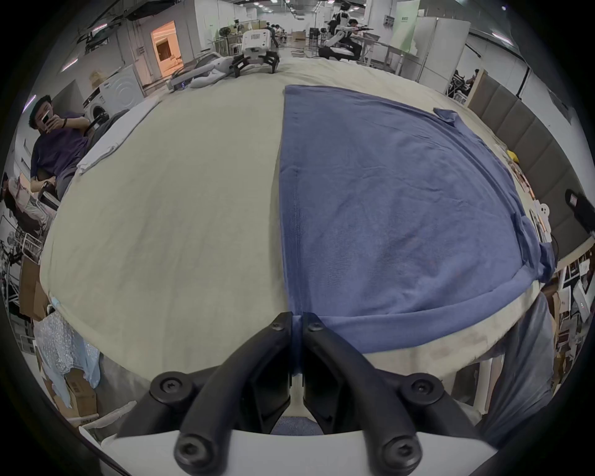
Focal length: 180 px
Query: How far from the spot at pixel [294, 167] is the spot at pixel [315, 306]? Report lengths in millimetres. A rough figure will do.
Result: 148
Query: Find the real distance, not the image one, between the spot at pixel [282, 299] and the spot at pixel [215, 197]. Report lengths in millimetres. A rough figure will do.
Result: 124
Query: Could you estimate how far the spot at pixel [424, 109] is from the camera? Report lengths in millimetres. A rough figure will do.
Result: 339
Query: Range to the spot at pixel [294, 167]? Report lengths in millimetres. A rough figure will do.
Result: 190
Query: Distance between the spot at pixel [235, 198] and the spot at pixel [293, 84] please
Report lengths in millimetres. A rough figure will do.
Result: 350
